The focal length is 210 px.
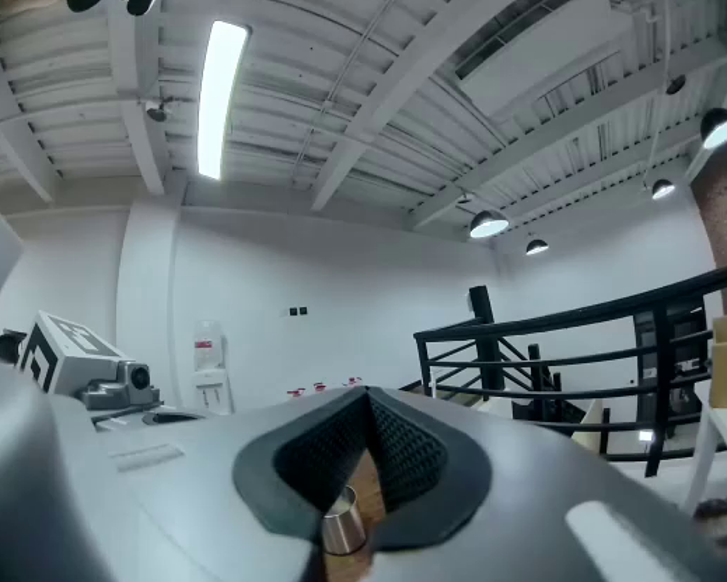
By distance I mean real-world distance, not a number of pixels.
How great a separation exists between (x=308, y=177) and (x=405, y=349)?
278.8cm

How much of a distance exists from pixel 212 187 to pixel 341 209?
173.9cm

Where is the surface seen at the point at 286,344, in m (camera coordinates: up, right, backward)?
(-0.609, -0.878, -2.314)

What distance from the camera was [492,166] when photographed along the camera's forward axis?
7.467ft

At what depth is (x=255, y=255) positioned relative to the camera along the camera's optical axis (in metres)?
2.29

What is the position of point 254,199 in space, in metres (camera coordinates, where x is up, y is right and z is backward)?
(1.112, -1.355, -2.326)

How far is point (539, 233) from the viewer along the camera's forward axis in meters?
4.30

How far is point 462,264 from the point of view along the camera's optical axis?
4435mm

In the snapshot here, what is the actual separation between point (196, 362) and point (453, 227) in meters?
5.05

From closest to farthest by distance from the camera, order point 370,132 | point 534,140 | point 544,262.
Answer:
point 370,132
point 534,140
point 544,262

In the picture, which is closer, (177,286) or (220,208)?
(177,286)

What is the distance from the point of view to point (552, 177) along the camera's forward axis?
2687 millimetres

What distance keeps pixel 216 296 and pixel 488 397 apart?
3036 millimetres

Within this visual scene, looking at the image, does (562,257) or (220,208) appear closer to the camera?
(220,208)

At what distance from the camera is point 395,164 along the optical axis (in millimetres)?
2415

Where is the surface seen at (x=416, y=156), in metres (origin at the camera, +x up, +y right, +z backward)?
(1.664, 0.652, -2.290)

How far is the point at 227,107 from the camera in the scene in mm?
847

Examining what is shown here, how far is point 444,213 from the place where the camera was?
3.87 meters

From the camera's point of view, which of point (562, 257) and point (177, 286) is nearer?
point (177, 286)

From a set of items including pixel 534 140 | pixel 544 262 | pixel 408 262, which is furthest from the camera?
pixel 544 262

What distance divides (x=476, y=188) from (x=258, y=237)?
9.656 ft

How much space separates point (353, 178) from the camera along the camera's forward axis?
256.2 cm

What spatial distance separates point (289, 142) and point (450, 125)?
172.6 cm
